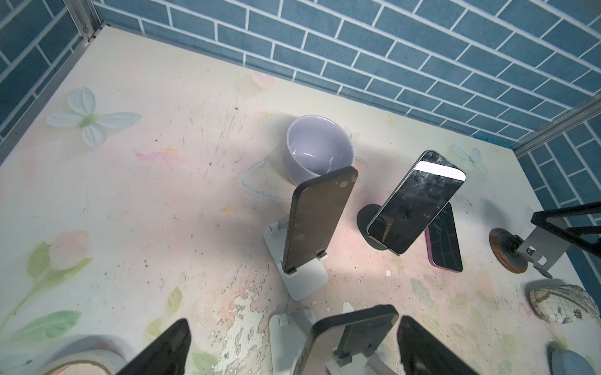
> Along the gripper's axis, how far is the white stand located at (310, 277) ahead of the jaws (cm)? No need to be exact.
Around 17 centimeters forward.
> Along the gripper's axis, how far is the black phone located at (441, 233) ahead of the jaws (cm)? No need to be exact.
Around 29 centimeters forward.
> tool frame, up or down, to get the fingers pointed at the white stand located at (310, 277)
Go down.
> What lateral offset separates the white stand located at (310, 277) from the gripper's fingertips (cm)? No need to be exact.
Maybe 3 centimeters to the right.
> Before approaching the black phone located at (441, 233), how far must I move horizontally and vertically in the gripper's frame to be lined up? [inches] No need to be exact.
Shift 12 inches to the right and 6 inches down.
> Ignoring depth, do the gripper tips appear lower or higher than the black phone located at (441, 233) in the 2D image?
In the 2D image, the gripper tips appear lower than the black phone located at (441, 233).
